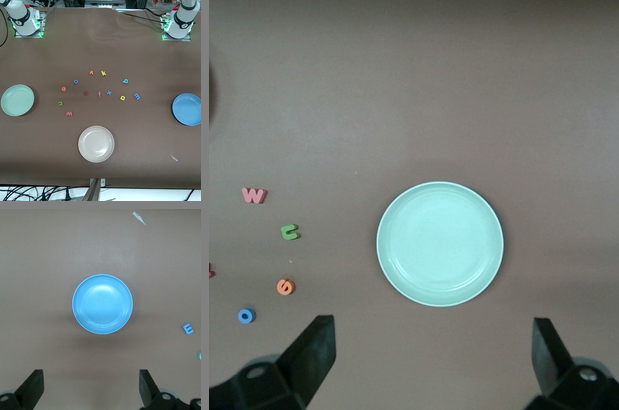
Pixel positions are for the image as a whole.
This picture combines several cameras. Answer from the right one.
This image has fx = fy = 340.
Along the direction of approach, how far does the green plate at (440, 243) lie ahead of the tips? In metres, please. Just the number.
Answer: 0.377
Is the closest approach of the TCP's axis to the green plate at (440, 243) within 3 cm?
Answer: No
